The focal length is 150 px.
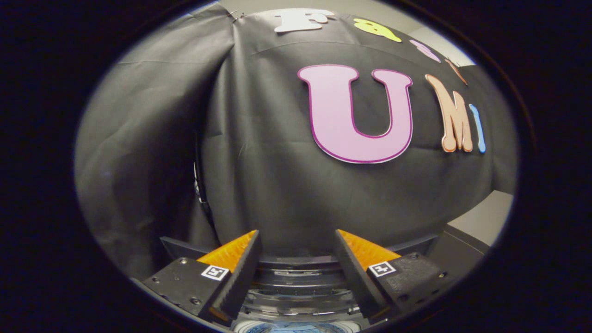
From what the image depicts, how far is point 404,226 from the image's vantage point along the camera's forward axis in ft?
1.048

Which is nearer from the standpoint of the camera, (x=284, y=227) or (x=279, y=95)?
(x=279, y=95)

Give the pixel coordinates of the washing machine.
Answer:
(298, 278)

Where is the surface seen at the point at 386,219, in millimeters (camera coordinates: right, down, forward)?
(218, 135, 321)

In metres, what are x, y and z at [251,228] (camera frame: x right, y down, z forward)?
(-0.117, 0.153, 0.329)

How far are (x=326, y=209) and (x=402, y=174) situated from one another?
20.4 cm

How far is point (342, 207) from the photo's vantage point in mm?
323

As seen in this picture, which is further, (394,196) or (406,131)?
(394,196)

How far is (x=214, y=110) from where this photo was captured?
266 mm

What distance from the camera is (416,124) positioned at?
0.885ft

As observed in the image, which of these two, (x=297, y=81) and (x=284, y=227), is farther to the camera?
(x=284, y=227)

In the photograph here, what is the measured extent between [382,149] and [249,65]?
397 mm

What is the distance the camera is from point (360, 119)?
285 mm

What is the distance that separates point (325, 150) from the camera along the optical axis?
1.001 ft

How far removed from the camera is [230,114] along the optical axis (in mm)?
279

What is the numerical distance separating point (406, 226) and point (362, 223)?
148 mm

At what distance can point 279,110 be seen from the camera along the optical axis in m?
0.296

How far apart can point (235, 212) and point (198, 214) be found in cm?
9.5
